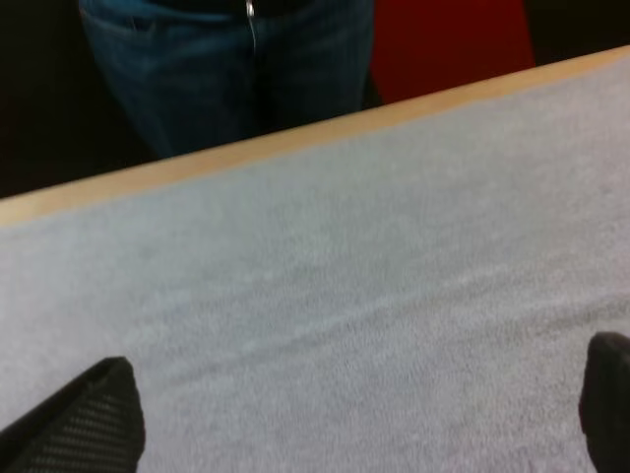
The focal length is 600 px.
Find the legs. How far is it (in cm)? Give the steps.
Location: (227, 69)
Edge pixels: (105, 78), (366, 78)
Span in pixels = 366 - 105 = 261 px
Actual span ≈ 32.3 cm
Depth = focal length × actual span / span in pixels = 600 × 32.3 / 261 = 74.3 cm
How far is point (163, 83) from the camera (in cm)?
67.8
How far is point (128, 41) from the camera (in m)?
0.65
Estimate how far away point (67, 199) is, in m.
0.67
